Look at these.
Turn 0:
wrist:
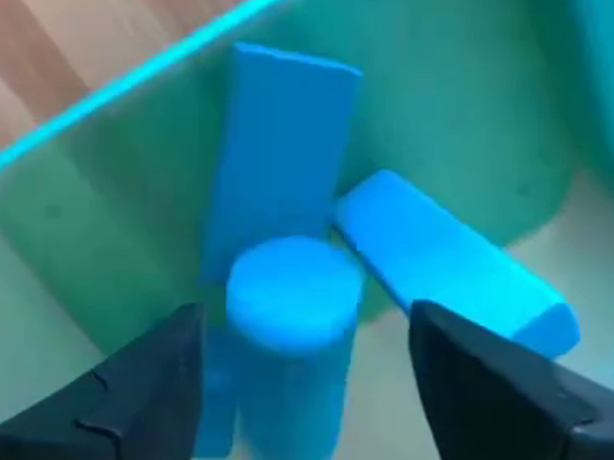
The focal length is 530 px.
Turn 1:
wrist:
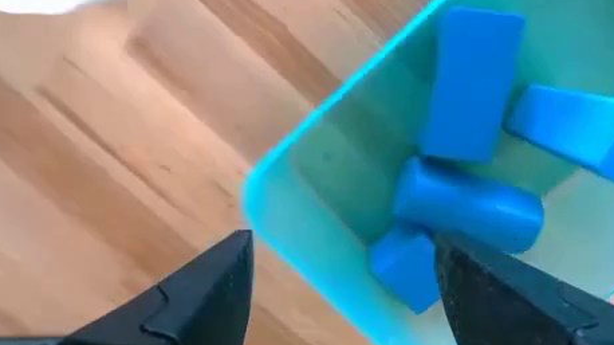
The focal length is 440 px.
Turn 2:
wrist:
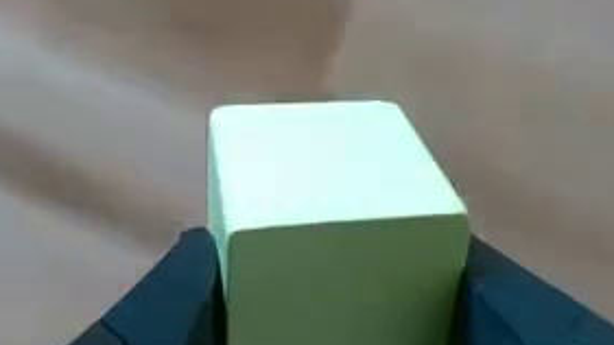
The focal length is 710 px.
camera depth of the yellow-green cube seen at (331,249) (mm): 82
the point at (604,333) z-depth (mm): 74
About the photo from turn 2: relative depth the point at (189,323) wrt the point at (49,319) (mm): -134
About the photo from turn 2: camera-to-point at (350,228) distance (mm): 81
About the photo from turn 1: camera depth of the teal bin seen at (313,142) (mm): 221
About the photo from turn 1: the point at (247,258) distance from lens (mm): 94
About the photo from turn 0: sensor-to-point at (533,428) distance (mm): 68
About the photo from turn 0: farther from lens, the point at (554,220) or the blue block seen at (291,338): point at (554,220)
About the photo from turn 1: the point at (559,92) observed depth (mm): 176
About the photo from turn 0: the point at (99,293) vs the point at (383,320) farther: point at (383,320)
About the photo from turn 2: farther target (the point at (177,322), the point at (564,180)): point at (564,180)
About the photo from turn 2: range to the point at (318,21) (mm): 191
